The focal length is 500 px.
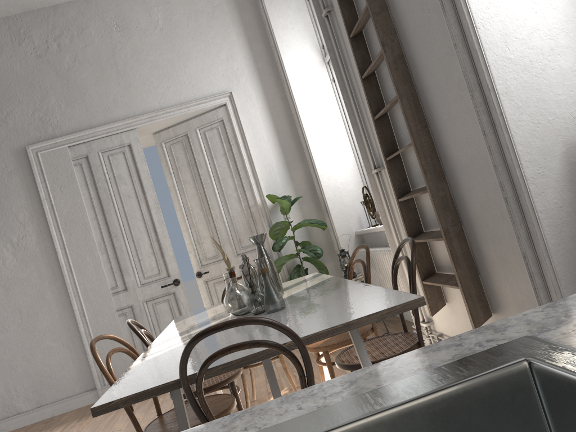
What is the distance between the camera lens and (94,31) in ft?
18.9

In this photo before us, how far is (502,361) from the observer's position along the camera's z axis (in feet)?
1.24

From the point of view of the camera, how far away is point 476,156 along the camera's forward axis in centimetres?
219

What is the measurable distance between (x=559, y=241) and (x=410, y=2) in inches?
50.3

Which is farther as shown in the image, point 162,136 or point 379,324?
point 162,136

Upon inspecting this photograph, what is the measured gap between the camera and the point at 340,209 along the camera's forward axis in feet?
18.2

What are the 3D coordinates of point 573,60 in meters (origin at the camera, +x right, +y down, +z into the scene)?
(1.12, -0.62, 1.95)

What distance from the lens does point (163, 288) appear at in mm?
5658

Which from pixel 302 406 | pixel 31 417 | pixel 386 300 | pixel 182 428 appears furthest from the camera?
pixel 31 417

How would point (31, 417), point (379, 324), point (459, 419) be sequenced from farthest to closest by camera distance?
point (31, 417)
point (379, 324)
point (459, 419)

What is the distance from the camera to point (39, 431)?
4900 mm

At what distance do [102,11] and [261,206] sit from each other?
9.56ft

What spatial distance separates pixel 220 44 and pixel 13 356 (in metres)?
4.21

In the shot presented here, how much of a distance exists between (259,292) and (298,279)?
97 cm

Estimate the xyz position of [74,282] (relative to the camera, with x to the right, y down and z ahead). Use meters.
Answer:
(-2.37, 0.69, 5.53)

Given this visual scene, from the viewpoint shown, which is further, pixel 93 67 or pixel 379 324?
pixel 93 67

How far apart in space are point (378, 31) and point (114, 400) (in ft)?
6.89

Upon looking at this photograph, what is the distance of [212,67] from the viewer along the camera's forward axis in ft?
19.3

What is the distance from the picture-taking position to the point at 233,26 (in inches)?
233

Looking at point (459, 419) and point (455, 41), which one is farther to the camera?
point (455, 41)

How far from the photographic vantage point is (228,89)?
231 inches

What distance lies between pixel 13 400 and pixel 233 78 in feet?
14.2

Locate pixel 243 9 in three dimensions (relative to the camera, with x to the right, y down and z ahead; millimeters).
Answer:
(-534, -2519, 5955)
